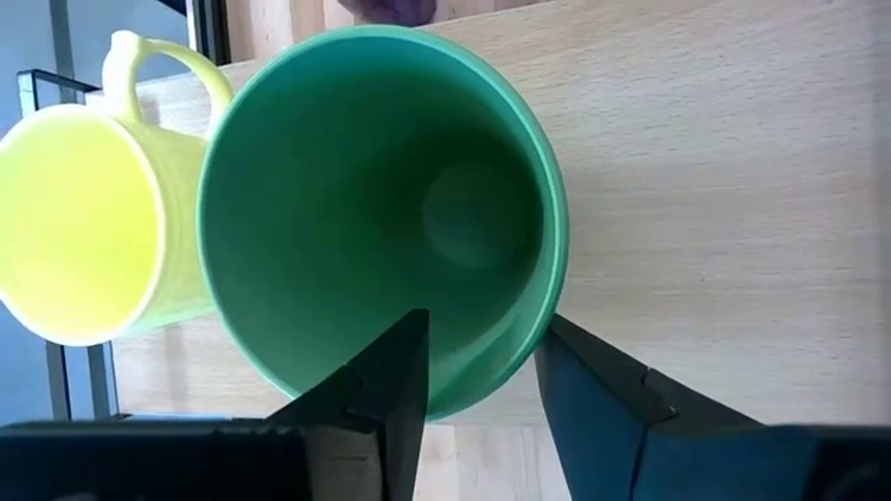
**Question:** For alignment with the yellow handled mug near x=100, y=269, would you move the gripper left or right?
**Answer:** Left

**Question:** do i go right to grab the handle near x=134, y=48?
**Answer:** No

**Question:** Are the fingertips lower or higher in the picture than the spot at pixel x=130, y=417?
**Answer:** Higher

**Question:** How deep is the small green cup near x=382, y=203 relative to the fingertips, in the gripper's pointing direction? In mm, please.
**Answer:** Around 69 mm

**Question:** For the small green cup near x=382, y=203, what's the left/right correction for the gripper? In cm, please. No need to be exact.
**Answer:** 4 cm left

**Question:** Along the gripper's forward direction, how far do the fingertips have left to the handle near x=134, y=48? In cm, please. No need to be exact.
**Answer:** Around 9 cm

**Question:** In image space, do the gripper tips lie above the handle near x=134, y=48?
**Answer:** No

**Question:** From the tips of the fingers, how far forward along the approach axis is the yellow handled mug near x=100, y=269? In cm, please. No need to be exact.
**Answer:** Around 9 cm

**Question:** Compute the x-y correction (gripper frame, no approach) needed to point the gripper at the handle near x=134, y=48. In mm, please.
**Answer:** 130 mm left, 71 mm up

